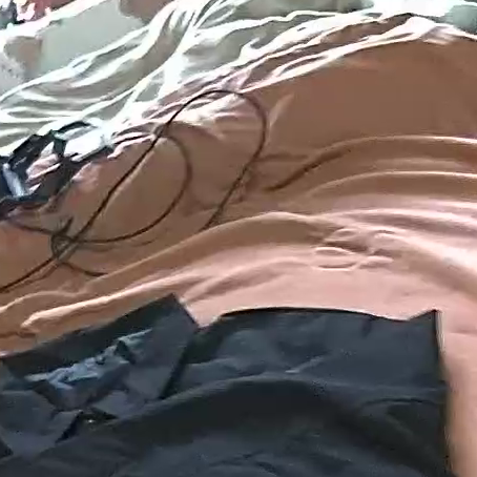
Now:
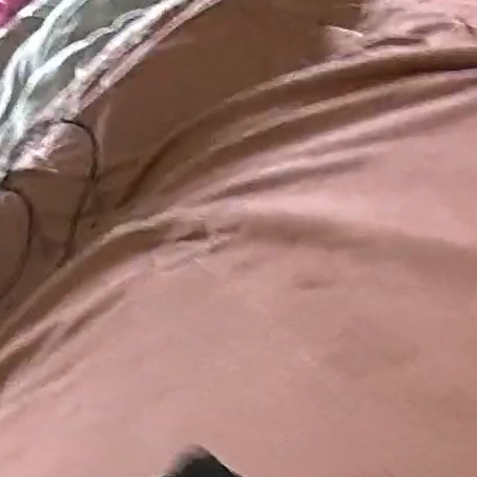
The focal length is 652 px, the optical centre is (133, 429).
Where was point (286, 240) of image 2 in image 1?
[445, 283]
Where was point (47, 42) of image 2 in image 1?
[211, 7]
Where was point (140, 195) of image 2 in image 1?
[295, 189]
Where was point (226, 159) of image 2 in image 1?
[390, 188]
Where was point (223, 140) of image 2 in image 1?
[386, 168]
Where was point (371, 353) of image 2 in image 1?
out of view
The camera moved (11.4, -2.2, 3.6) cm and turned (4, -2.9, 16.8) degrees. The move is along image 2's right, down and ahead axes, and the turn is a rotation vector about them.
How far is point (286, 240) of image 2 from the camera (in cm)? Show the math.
In image 1: (445, 283)
Lens distortion: too large to triangulate
Estimated depth ≈ 38.0 cm
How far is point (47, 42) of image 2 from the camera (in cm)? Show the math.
In image 1: (211, 7)
Lens distortion: too large to triangulate
Estimated depth ≈ 89.5 cm
